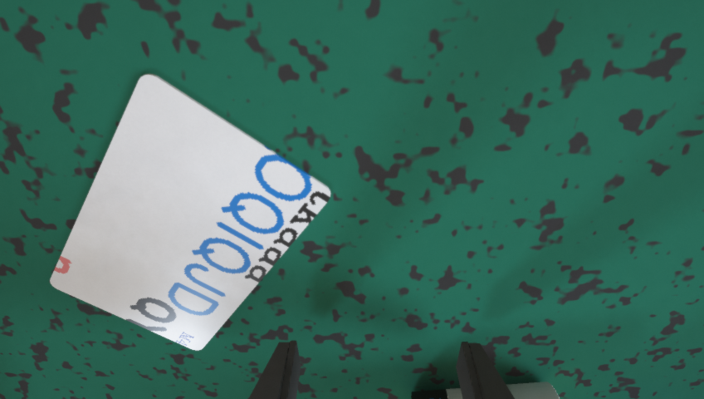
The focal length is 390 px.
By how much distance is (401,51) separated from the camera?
0.087 m

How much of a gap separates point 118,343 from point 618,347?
178 millimetres

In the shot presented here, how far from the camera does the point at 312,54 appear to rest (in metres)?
0.088

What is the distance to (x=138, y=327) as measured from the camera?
138mm

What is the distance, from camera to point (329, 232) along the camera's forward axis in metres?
0.114

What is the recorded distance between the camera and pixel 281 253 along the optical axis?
117mm

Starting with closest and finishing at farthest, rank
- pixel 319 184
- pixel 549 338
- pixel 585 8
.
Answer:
pixel 585 8, pixel 319 184, pixel 549 338

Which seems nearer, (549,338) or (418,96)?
(418,96)

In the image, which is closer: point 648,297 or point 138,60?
point 138,60

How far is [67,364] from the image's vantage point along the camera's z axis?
0.495 ft

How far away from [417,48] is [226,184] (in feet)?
0.195

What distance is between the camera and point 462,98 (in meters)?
0.092

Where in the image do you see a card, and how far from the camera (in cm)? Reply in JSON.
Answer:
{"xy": [183, 218], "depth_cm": 11.2}

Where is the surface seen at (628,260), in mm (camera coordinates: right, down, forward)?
(81, 18, 115)

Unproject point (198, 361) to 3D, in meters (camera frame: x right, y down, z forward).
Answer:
(-0.058, 0.061, 0.147)

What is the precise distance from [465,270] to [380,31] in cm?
7.3

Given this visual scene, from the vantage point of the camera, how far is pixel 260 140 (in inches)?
3.90

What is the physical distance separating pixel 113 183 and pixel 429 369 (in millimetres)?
122
